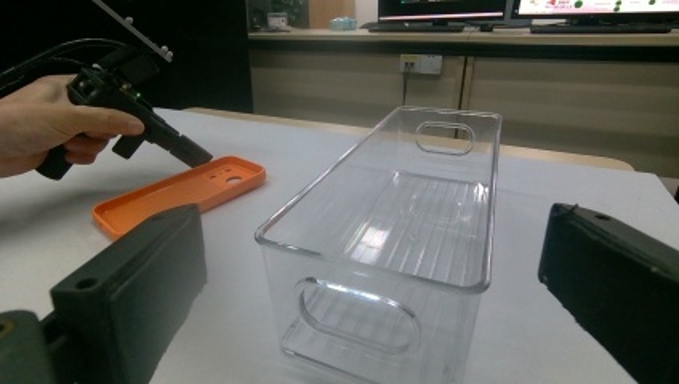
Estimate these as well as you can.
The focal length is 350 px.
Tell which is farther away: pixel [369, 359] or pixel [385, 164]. pixel [385, 164]
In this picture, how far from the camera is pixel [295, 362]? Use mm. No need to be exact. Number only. 182
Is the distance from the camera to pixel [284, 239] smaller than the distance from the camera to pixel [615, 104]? Yes.
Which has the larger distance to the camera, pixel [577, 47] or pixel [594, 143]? pixel [594, 143]
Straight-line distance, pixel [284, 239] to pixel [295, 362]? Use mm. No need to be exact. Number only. 66
